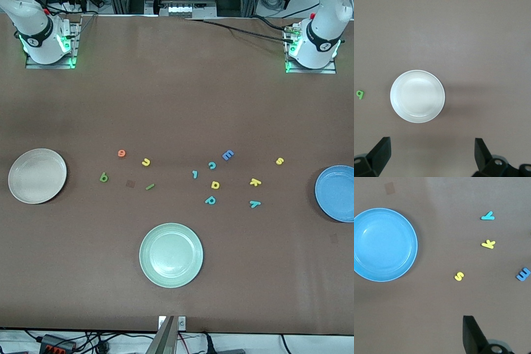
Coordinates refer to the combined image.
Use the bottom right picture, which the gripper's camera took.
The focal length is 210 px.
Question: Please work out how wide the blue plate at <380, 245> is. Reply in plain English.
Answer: The blue plate at <380, 245> is approximately 19.9 centimeters in width.

